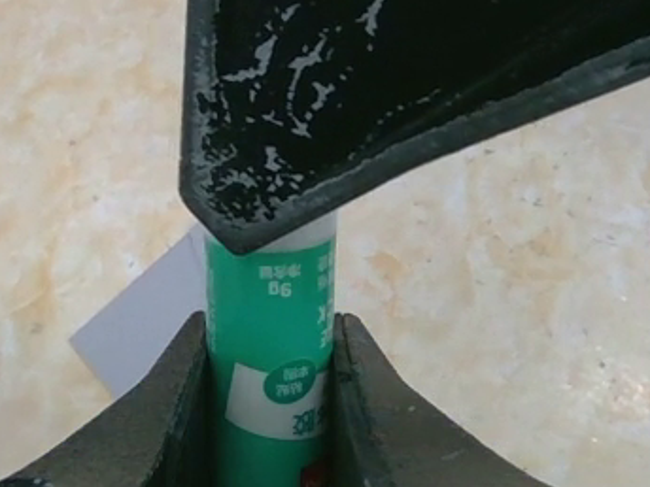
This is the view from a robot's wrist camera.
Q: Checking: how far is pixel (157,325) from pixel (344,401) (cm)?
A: About 36.0 centimeters.
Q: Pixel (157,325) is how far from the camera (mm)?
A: The depth is 455 millimeters.
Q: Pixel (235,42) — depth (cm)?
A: Estimated at 8.9 centimeters.
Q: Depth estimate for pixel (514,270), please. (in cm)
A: The depth is 43.5 centimeters.
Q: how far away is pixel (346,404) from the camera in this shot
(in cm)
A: About 10.8 centimeters from the camera.
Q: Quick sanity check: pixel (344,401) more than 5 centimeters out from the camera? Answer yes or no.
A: yes
